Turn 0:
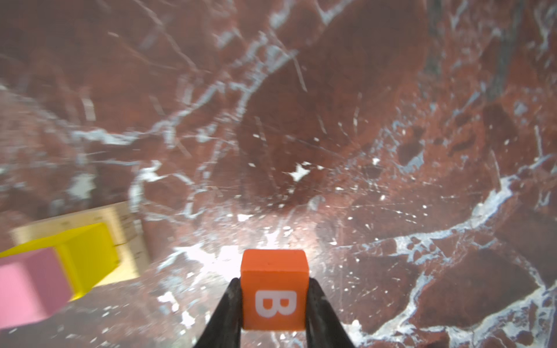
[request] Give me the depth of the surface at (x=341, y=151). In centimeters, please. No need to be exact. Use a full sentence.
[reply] The camera depth at the surface at (x=341, y=151) is 13cm.
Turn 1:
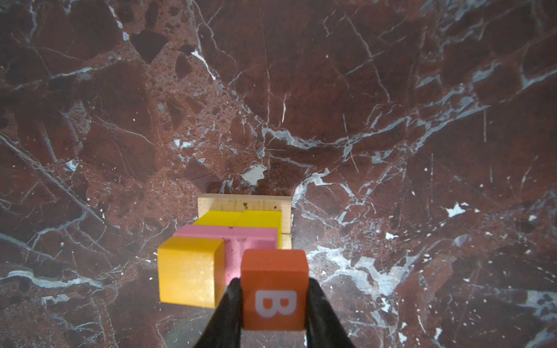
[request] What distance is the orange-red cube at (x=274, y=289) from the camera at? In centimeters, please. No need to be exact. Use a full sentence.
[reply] The distance from the camera to the orange-red cube at (x=274, y=289) is 8cm.
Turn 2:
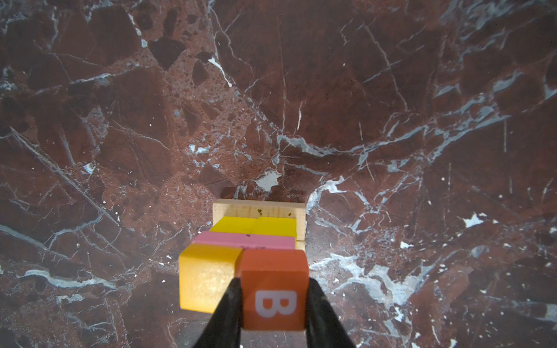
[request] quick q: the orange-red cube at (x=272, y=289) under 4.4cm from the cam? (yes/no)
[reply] no
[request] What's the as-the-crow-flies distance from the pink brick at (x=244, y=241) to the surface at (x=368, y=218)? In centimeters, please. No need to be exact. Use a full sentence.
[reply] Taking depth into account, the pink brick at (x=244, y=241) and the surface at (x=368, y=218) are 10cm apart.
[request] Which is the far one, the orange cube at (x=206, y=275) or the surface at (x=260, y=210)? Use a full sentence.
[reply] When the orange cube at (x=206, y=275) and the surface at (x=260, y=210) are compared by camera distance, the farther is the surface at (x=260, y=210).
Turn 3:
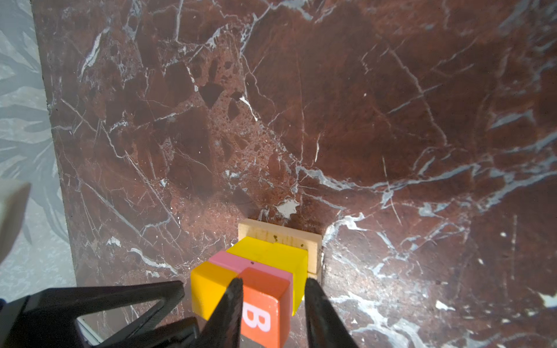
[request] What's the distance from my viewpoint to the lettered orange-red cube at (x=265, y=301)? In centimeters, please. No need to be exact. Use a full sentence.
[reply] In camera coordinates, the lettered orange-red cube at (x=265, y=301) has a depth of 10cm.
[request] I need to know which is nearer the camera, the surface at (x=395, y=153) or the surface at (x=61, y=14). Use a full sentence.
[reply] Between the surface at (x=61, y=14) and the surface at (x=395, y=153), the nearer to the camera turns out to be the surface at (x=395, y=153).
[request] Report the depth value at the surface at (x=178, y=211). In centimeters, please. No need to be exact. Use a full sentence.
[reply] Along the camera's viewing axis, the surface at (x=178, y=211) is 25cm out.
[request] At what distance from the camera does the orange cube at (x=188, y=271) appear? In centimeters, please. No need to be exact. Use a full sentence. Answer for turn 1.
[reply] The camera sees the orange cube at (x=188, y=271) at a depth of 10cm.
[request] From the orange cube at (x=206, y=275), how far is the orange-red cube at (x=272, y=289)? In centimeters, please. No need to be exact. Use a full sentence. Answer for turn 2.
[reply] The vector from the orange cube at (x=206, y=275) to the orange-red cube at (x=272, y=289) has a length of 4cm.
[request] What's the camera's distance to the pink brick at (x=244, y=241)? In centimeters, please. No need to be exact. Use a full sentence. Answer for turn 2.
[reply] The pink brick at (x=244, y=241) is at a depth of 12cm.
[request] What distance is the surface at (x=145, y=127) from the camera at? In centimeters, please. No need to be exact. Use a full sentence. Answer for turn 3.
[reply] The surface at (x=145, y=127) sits 26cm from the camera.
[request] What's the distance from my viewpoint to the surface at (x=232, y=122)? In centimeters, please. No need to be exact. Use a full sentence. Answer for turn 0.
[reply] The camera sees the surface at (x=232, y=122) at a depth of 13cm.
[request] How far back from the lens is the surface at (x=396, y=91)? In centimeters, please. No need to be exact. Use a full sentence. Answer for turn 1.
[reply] Along the camera's viewing axis, the surface at (x=396, y=91) is 14cm out.
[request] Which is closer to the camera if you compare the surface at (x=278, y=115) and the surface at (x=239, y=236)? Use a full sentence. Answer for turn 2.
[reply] Between the surface at (x=278, y=115) and the surface at (x=239, y=236), the lens is nearest to the surface at (x=239, y=236).
